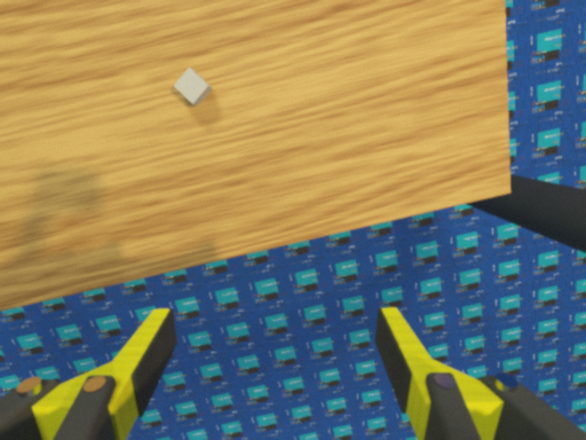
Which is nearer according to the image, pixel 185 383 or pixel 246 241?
pixel 246 241

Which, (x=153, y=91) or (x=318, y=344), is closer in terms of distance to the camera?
(x=153, y=91)

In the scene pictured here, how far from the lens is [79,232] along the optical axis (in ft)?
1.105

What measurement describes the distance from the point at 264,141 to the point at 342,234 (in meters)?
1.000

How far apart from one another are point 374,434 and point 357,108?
175.9 cm

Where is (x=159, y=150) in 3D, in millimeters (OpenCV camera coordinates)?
(-132, -68, 318)

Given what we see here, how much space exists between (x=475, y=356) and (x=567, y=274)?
20.94 inches

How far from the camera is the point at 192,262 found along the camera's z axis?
1.159ft

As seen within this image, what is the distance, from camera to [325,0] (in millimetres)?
290

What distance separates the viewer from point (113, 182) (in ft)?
1.065

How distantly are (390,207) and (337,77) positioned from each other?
0.144 metres

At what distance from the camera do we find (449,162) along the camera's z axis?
1.106ft

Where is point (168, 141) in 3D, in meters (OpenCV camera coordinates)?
(-0.122, -0.077, 0.316)

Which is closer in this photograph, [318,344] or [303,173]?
[303,173]

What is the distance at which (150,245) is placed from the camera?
0.345 m

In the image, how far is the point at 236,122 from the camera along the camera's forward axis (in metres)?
0.315

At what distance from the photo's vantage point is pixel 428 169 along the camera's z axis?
13.31 inches
